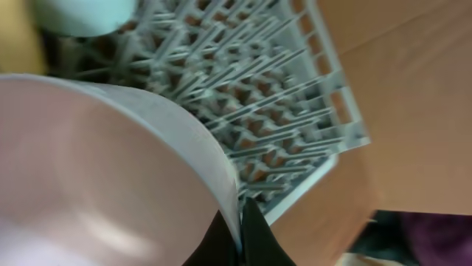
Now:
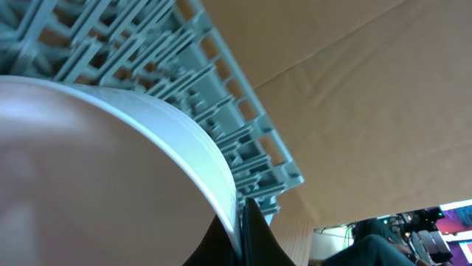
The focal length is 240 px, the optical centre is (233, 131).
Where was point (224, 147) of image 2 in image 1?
[294, 97]
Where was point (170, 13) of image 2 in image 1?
out of view
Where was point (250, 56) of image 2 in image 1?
[343, 18]
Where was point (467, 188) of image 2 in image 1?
out of view
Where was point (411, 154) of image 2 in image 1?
out of view
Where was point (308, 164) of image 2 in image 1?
[385, 139]
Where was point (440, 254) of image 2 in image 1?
out of view
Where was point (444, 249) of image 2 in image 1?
out of view
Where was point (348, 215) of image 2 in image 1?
[421, 204]
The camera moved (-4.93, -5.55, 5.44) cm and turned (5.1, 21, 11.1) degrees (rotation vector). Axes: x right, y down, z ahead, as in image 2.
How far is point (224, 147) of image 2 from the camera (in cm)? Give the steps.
Match in image 1: (294, 97)
Lens distortion: small
Corrected for the turn = (294, 97) rotated by (-5.1, -21, -11.1) degrees = (200, 117)
Shift in y = 117 - 147 = -30 px
Pixels from centre = 117 - 131 = -14 px
Depth = (focal length × move down - pixels from centre × move ahead) / shift = (240 × (-5.55) - (-14) × 5.44) / (-30) = (-1332 - (-76.16)) / (-30) = -1255.84 / (-30) = 41.9 cm
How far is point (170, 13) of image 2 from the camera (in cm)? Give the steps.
Match in image 1: out of view, so can't triangulate
Estimated depth ≈ 37.5 cm
